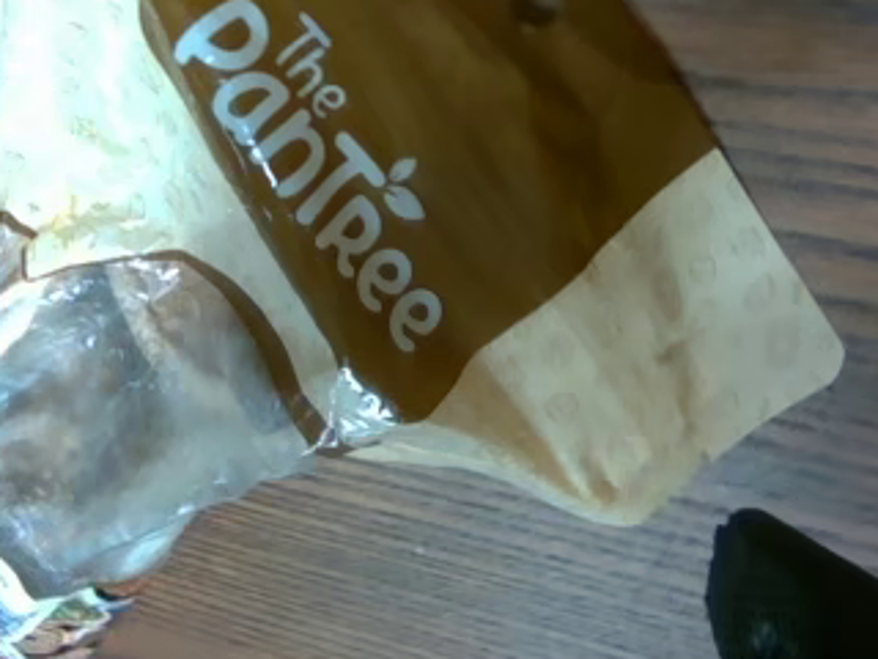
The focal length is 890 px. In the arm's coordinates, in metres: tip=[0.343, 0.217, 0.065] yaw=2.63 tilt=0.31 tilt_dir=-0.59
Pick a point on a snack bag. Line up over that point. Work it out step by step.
Snack bag: at (374, 182)
Where the gripper would land: (439, 352)
Offset right in the image ≈ -0.012 m
Offset up in the image ≈ 0.023 m
Image right, in the arm's axes = (cos(yaw), sin(yaw)) = (cos(2.63), sin(2.63)) = (-0.872, 0.490)
Image up, in the arm's axes = (-sin(yaw), cos(yaw)) = (-0.490, -0.872)
Move = offset right × image right + offset up × image up = -0.012 × (-0.872, 0.490) + 0.023 × (-0.490, -0.872) = (-0.001, -0.026) m
Goal = tip + move = (0.343, 0.217) + (-0.001, -0.026) = (0.342, 0.191) m
Distance to move = √((-0.001)² + (-0.026)²) = 0.026 m
Lined up before moving (within 0.02 m)? 0.026 ≥ 0.02, so no
